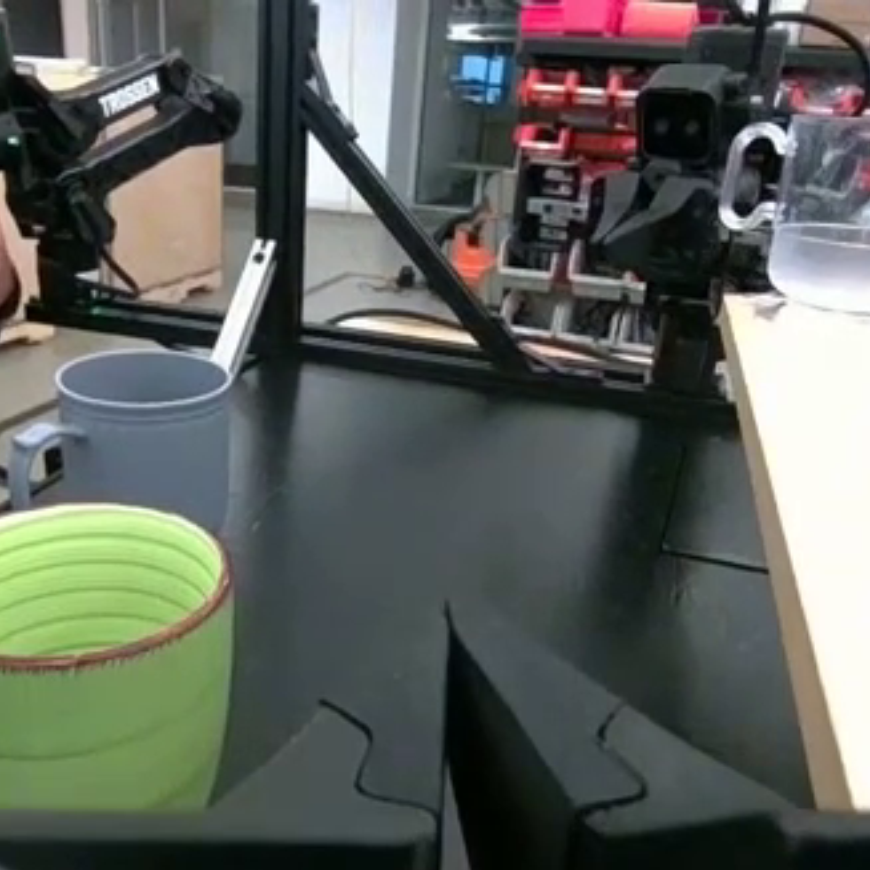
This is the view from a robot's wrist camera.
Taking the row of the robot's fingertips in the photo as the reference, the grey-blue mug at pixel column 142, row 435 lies above it.
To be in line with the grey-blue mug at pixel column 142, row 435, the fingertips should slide 114 mm left.
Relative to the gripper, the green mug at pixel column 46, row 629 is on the left.
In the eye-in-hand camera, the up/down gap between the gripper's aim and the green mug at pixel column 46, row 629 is 83 mm down.
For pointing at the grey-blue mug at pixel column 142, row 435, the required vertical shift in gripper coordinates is down.
